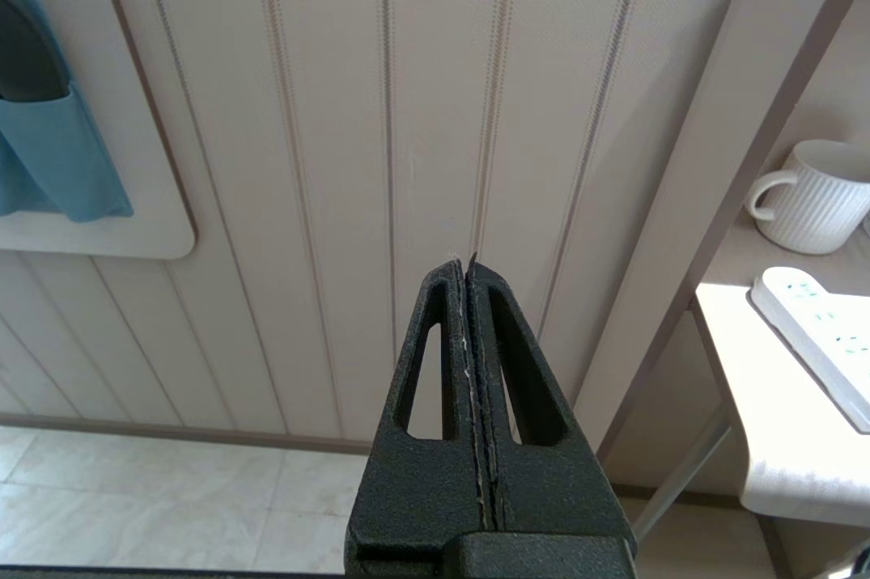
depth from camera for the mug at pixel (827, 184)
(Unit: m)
Roughly 0.515 metres

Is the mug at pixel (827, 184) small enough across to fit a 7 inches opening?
Yep

